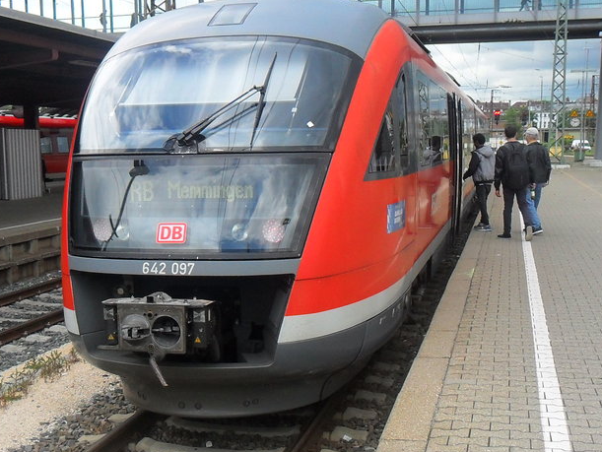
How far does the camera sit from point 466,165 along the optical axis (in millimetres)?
18169

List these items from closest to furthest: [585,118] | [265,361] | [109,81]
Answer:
[265,361], [109,81], [585,118]

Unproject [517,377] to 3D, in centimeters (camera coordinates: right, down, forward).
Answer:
(165, 116, 660)

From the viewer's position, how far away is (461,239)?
1709 centimetres

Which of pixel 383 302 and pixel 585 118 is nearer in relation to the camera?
pixel 383 302

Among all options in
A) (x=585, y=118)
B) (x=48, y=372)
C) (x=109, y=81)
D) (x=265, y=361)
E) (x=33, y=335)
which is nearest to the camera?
(x=265, y=361)

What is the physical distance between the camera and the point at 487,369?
6.81m

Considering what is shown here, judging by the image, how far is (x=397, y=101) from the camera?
668 cm

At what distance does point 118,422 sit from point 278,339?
181 centimetres

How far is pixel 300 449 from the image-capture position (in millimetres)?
5513

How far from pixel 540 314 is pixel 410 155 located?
2681 mm

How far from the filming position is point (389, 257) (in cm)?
621

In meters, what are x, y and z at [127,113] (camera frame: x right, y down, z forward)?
(-1.21, -0.78, 5.96)

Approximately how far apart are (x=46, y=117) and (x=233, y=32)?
35559 mm

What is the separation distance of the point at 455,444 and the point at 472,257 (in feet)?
25.2

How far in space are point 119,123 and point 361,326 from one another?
7.15 feet

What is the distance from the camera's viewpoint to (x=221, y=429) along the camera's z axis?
615cm

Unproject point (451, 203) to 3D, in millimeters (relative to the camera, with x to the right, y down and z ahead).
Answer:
(2114, -306, 12335)

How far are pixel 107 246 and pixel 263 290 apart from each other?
1.07 meters

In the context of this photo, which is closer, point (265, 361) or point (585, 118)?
point (265, 361)

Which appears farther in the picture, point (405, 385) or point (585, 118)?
point (585, 118)

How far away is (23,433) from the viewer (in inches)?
242

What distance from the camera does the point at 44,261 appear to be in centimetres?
1488
